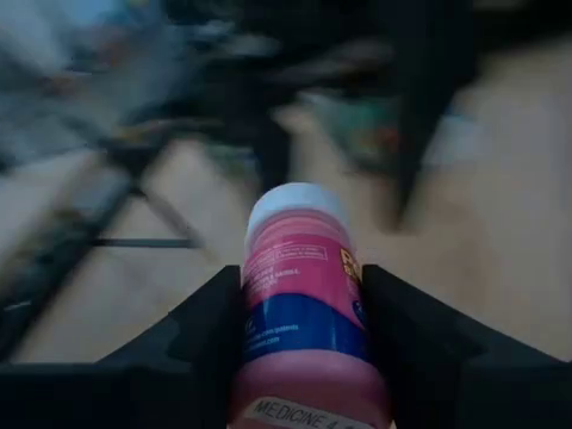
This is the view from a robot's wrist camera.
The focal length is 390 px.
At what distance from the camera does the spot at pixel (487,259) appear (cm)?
26.4 centimeters.
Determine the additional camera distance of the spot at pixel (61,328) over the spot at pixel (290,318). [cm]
35.3 centimeters.
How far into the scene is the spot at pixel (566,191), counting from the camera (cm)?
27.2 centimeters.
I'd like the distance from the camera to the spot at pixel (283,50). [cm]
17.5 centimeters.
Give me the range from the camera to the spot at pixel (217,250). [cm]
40.2 centimeters.
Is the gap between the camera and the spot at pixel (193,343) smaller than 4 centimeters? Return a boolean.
False
